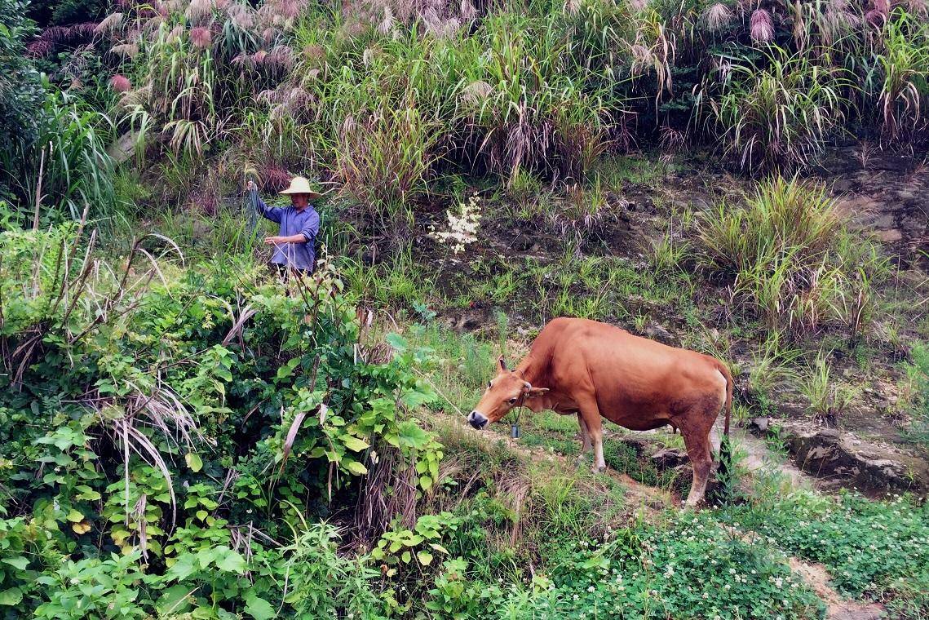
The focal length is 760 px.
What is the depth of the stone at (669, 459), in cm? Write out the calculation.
Edges: (652, 462), (686, 453)
Real size ≈ 28.2 cm
Apparent size = √((686 - 652)² + (462 - 453)²) = 35 px
Distance = focal length × real size / apparent size = 760 × 28.2 / 35 = 612.3 cm
